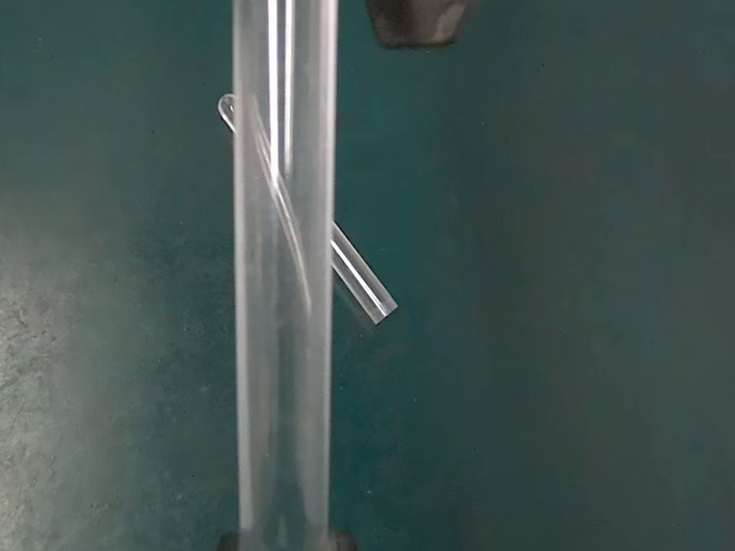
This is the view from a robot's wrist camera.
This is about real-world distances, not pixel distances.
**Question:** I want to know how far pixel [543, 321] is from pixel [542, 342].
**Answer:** 1.3 centimeters

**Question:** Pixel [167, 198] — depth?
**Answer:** 27.9 centimeters

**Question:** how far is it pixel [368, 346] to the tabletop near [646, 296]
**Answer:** 18.7 centimeters

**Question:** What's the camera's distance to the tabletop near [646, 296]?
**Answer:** 36.6 centimeters

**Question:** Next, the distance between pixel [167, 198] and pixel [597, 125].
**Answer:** 30.0 centimeters

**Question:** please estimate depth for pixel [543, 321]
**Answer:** 33.6 centimeters

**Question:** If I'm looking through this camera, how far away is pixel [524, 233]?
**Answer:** 35.2 centimeters

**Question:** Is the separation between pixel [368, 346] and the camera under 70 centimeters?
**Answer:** Yes

